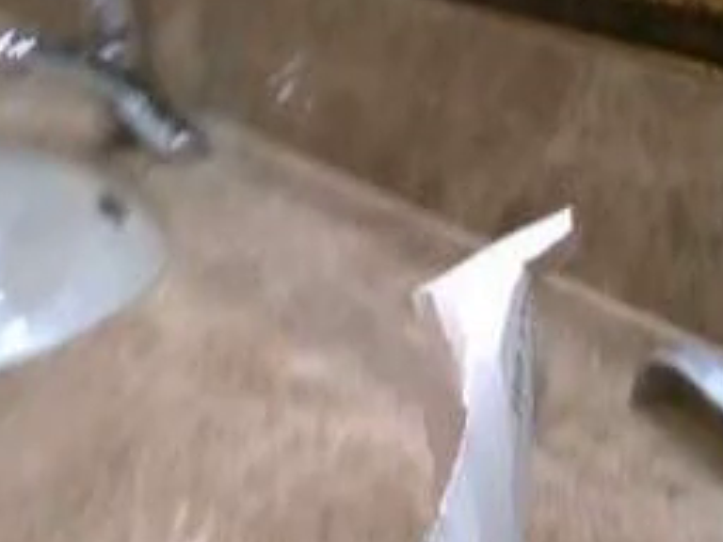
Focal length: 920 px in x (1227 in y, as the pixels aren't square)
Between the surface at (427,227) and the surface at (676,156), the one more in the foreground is the surface at (676,156).
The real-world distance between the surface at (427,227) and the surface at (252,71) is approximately 227 millimetres.
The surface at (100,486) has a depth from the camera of 458 millimetres.
